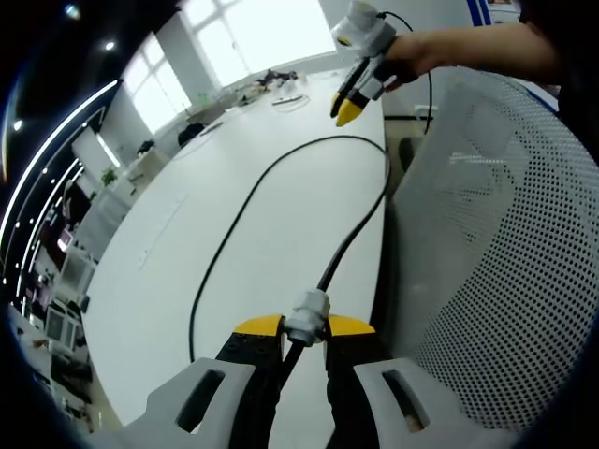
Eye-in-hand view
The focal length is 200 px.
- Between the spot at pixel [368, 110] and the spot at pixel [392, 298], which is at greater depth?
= spot at pixel [368, 110]
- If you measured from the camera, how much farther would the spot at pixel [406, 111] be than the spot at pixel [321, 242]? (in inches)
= 56.5
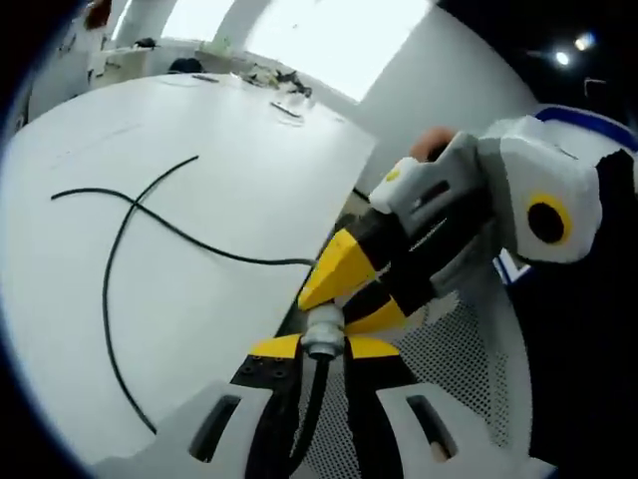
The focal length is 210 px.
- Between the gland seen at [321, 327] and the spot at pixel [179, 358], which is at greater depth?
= spot at pixel [179, 358]
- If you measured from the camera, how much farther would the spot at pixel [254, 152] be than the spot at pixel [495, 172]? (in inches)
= 16.2
